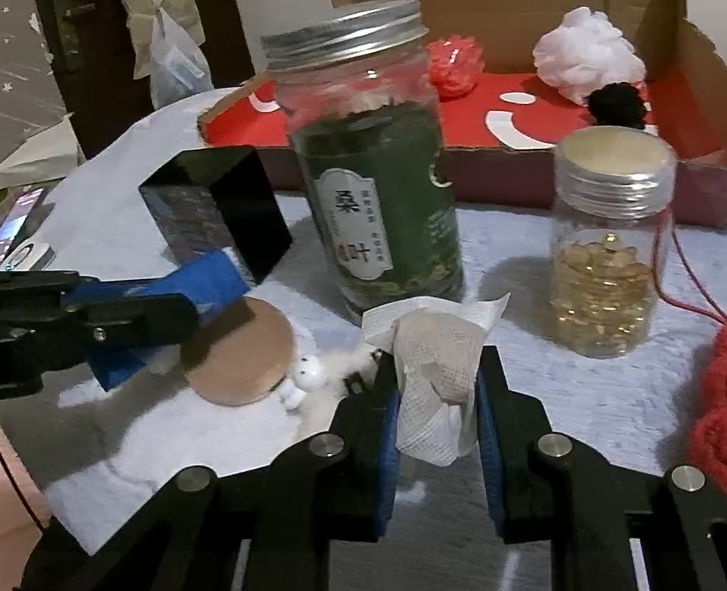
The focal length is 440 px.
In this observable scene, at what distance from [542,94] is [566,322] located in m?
0.283

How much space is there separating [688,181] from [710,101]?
0.327 ft

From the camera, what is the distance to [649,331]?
0.146 metres

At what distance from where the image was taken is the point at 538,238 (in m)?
0.206

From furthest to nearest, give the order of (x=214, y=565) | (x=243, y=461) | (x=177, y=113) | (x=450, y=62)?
(x=177, y=113)
(x=450, y=62)
(x=243, y=461)
(x=214, y=565)

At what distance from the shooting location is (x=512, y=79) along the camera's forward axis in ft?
1.267

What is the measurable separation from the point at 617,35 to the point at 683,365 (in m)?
0.306

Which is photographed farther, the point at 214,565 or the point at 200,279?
the point at 200,279

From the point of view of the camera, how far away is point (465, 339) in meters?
0.108

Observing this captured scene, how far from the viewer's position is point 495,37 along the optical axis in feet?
1.249

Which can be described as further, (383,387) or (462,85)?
(462,85)

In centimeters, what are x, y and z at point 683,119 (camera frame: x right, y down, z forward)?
(23.0, -12.5, 23.8)

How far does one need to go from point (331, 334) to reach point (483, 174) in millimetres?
112

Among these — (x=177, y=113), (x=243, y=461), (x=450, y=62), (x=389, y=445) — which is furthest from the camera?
(x=177, y=113)

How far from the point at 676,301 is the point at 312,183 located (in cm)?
15.8

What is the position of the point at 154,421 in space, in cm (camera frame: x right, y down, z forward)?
(-9.8, 5.9, 18.2)

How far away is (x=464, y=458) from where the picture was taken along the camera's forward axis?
0.449ft

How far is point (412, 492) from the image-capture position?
5.26 inches

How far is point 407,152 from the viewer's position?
13.7 centimetres

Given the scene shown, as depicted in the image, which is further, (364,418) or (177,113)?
(177,113)

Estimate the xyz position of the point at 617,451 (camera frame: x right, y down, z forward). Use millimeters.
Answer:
(80, 54, 120)

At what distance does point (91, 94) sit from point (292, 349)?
4.188 ft

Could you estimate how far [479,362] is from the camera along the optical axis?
104 millimetres
